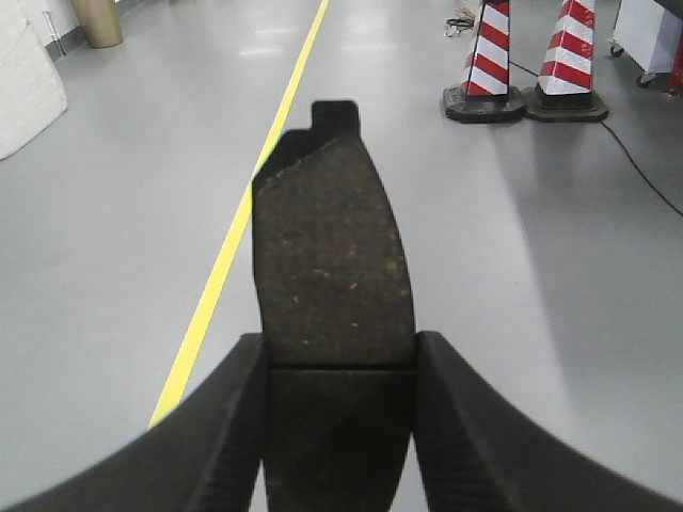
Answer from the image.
Input: What's the camera's distance to pixel <620, 136>?
A: 7 feet
B: 5 feet
C: 3 feet
D: 4 feet
Output: A
Input: What's the camera's distance to pixel <490, 357>?
A: 3 feet
B: 2 feet
C: 5 feet
Output: C
Input: What's the camera's distance to pixel <662, 386>?
A: 4 feet
B: 8 feet
C: 2 feet
Output: A
Input: What's the camera's distance to pixel <127, 211>?
A: 4 feet
B: 7 feet
Output: B
Input: What's the camera's distance to pixel <239, 181>?
A: 7 feet
B: 2 feet
C: 15 feet
D: 3 feet
Output: A
